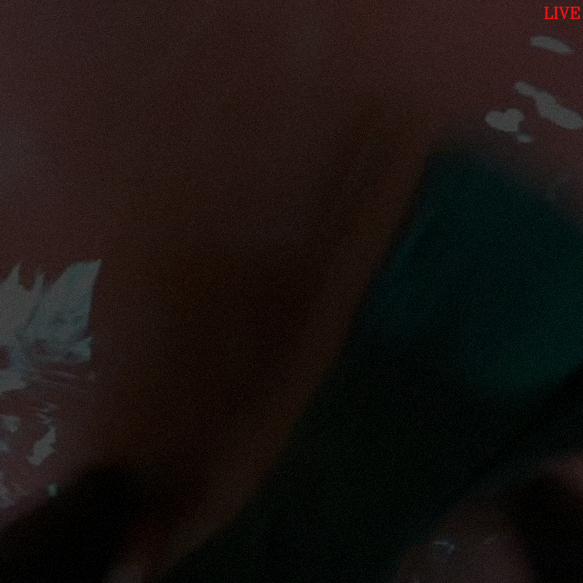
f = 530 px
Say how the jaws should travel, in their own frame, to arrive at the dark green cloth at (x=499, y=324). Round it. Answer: 0.03 m to the right, 0.03 m up, 0.00 m back
